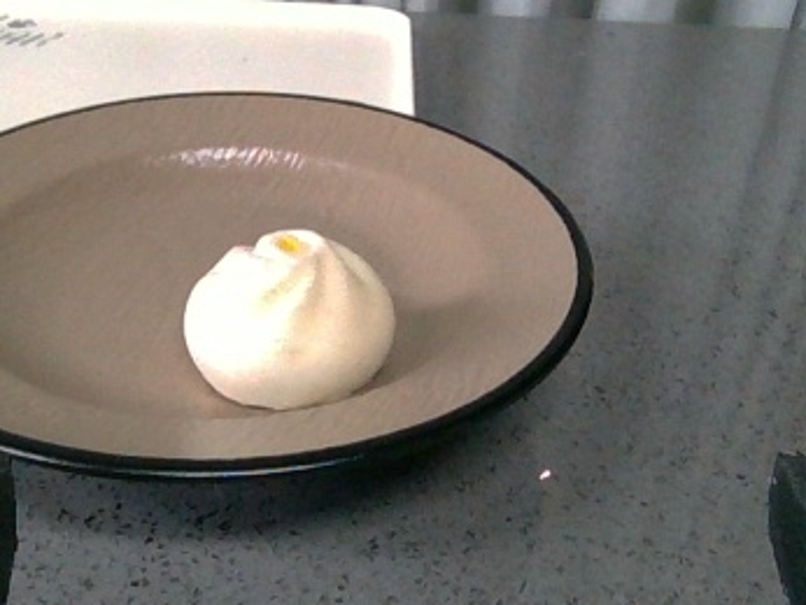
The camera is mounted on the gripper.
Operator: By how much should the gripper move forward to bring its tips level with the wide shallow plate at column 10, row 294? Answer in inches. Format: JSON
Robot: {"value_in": 7.1}
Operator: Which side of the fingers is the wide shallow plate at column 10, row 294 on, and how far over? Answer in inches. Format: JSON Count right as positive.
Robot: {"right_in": -4.0}
